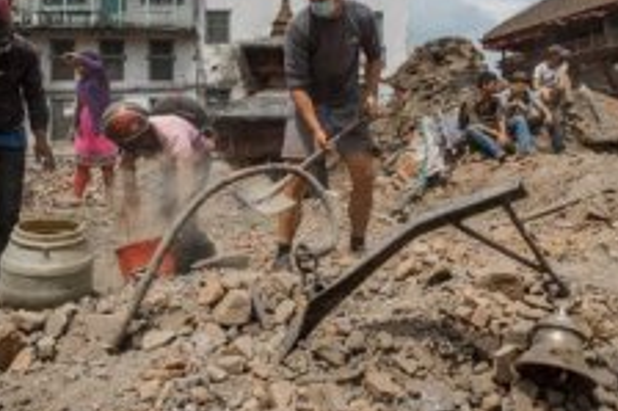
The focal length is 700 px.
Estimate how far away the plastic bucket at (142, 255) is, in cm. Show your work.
Endpoints: (117, 263), (174, 254)
Actual size: about 37.7 cm
Size in the image = sqrt((174 - 117)^2 + (263 - 254)^2) = 58 px
Depth = focal length * actual size / size in the image = 700 * 37.7 / 58 = 455.0 cm
